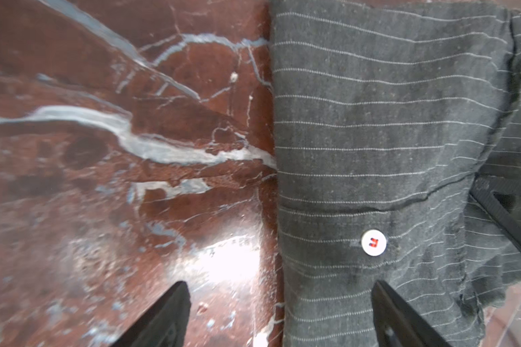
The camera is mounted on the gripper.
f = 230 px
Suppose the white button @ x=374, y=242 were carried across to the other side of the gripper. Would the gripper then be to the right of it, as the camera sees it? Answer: yes
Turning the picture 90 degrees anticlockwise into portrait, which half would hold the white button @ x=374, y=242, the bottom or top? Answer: top
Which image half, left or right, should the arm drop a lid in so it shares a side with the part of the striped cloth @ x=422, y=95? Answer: right
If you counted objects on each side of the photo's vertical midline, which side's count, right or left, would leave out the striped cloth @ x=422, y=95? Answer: left
